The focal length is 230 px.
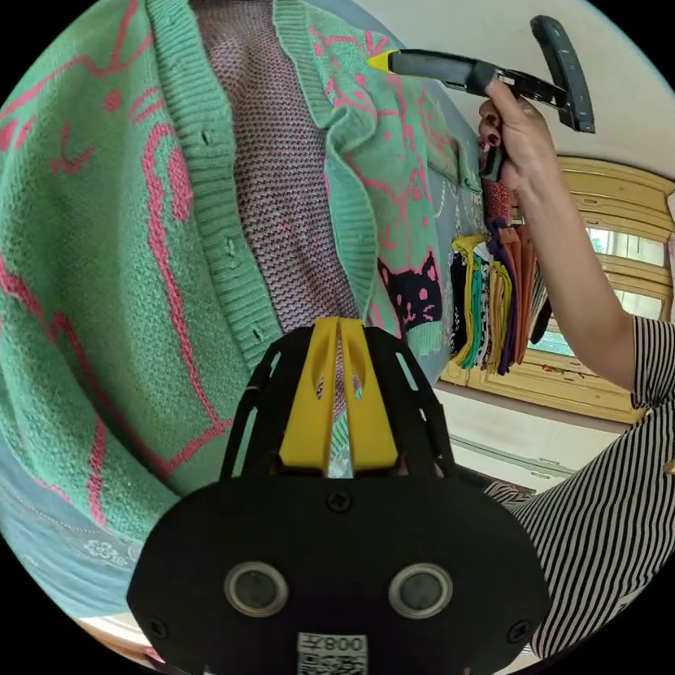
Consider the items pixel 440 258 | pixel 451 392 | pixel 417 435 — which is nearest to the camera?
pixel 417 435

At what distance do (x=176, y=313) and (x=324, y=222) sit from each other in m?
0.165

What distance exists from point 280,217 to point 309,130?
0.107 m

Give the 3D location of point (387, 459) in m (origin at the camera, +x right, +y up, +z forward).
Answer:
(0.015, -0.037, 0.063)

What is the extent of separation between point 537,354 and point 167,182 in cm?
203.9

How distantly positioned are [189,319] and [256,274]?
6.4cm

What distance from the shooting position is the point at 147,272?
106 millimetres

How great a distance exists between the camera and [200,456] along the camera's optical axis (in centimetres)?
15.8

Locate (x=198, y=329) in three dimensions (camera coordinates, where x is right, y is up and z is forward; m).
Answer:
(-0.096, 0.005, 0.142)

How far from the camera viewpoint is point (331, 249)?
0.755ft

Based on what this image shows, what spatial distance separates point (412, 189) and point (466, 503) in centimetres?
38.8

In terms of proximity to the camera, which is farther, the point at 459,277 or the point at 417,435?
the point at 459,277

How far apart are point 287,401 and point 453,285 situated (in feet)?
2.015

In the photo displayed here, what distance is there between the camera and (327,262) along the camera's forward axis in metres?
0.228

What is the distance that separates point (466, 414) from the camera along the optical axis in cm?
190.0

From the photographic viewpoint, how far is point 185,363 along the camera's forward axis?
0.139 m

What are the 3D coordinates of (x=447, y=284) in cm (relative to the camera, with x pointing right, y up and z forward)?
(28.2, 13.5, 53.8)

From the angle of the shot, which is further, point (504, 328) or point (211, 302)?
point (504, 328)

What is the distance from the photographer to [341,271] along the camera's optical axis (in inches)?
9.61

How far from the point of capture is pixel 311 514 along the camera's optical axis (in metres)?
0.046

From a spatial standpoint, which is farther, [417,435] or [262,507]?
[417,435]

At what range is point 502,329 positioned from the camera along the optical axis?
0.528 metres

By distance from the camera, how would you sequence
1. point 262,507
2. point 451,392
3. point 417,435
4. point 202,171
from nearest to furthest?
1. point 262,507
2. point 417,435
3. point 202,171
4. point 451,392
